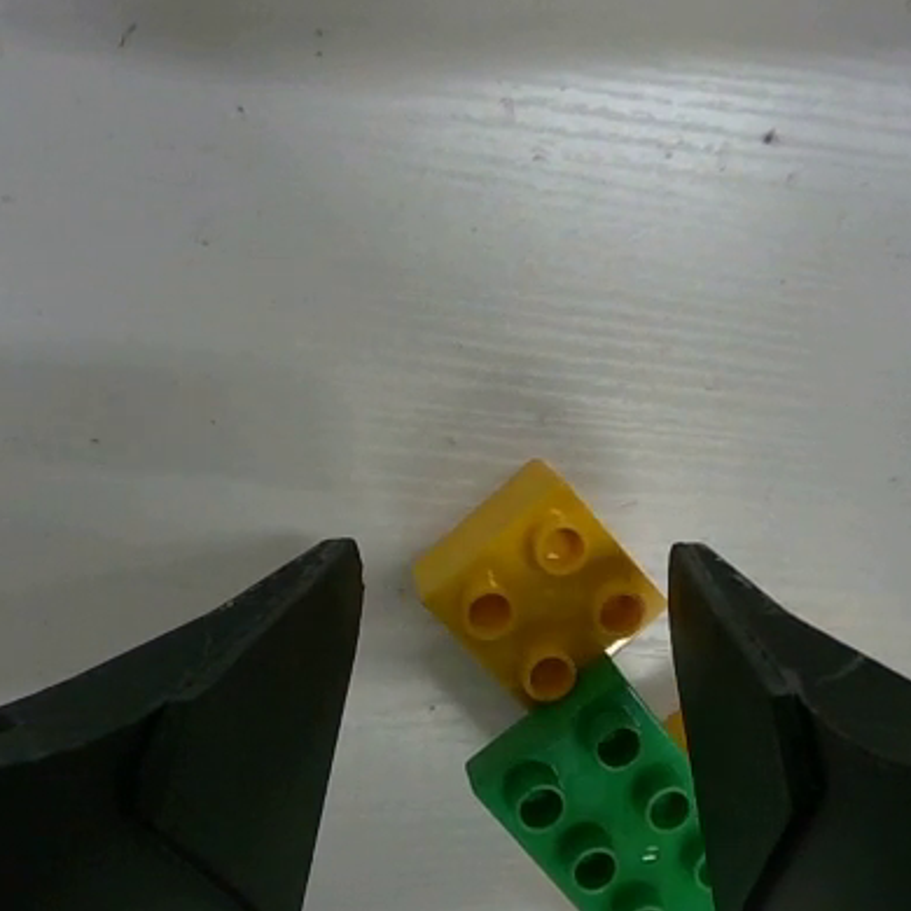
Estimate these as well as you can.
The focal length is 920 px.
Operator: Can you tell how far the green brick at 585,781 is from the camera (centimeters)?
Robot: ~15.4 cm
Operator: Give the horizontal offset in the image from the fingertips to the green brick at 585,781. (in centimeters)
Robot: 1.0 cm to the right
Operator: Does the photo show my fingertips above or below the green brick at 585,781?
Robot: above
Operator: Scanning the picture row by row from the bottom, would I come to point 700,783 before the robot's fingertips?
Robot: yes
